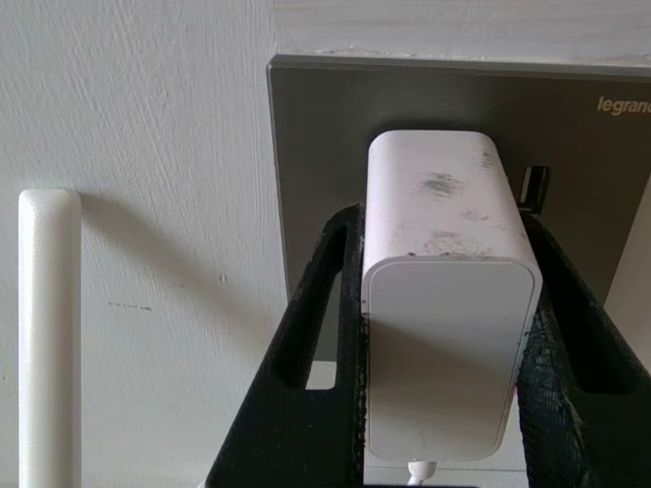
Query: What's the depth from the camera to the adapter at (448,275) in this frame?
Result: 9.1 cm from the camera.
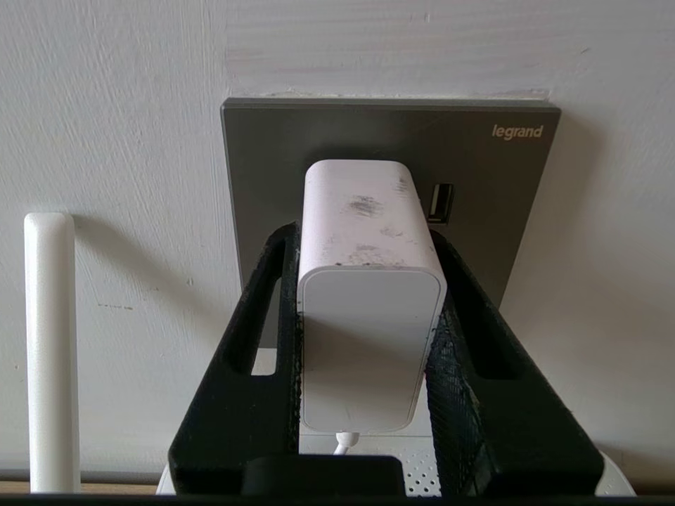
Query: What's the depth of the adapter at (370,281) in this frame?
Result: 9.4 cm from the camera.
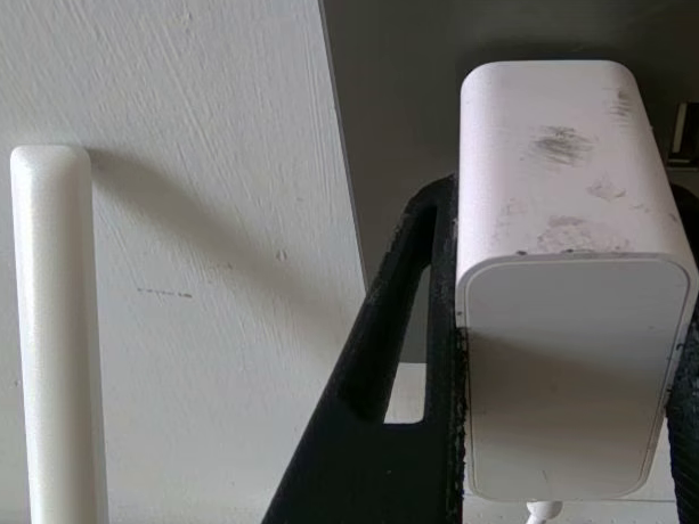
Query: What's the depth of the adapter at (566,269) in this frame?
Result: 8.6 cm from the camera.
